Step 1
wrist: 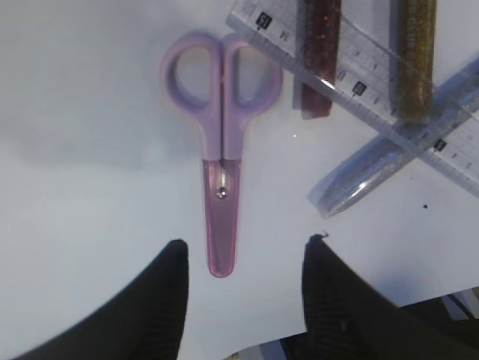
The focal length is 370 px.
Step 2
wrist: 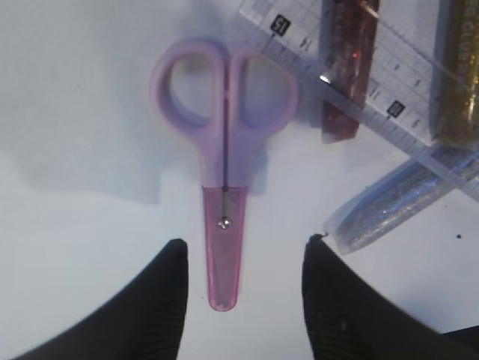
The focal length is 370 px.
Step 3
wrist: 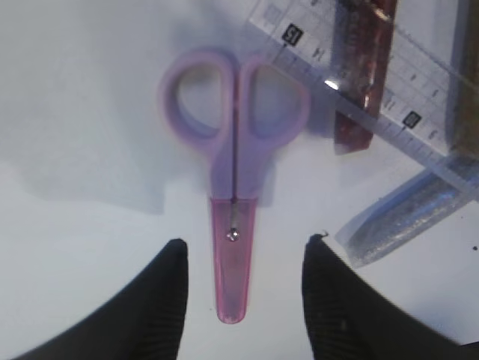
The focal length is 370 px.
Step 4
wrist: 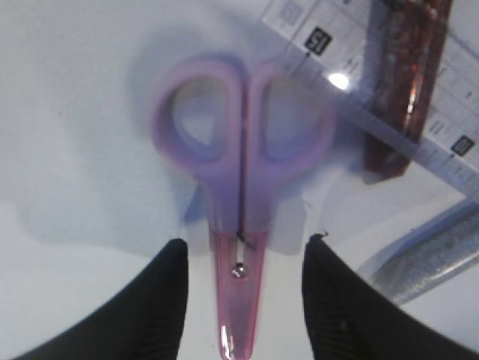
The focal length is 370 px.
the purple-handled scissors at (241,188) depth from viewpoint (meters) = 0.115
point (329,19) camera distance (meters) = 0.085
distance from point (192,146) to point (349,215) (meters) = 0.058
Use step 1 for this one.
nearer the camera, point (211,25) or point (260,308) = point (211,25)
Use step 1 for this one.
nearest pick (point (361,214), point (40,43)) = point (40,43)
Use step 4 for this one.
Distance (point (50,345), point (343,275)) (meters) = 0.066
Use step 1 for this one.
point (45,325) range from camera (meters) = 0.203
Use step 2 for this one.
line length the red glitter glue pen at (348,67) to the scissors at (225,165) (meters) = 0.057
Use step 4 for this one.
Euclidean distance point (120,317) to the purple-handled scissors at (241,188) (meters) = 0.052
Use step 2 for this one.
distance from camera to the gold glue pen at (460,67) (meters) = 0.129
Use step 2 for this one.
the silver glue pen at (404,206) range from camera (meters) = 0.151
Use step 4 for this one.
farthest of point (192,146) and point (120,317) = point (192,146)
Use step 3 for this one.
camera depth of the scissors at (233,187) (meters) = 0.142
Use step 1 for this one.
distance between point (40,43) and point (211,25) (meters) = 0.070
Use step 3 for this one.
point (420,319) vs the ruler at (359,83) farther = point (420,319)
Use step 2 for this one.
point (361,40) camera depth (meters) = 0.118
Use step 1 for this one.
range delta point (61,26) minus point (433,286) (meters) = -0.076
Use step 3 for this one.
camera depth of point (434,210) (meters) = 0.145
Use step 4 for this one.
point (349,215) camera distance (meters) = 0.126
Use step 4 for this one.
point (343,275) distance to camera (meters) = 0.093
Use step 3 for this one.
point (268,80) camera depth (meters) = 0.127
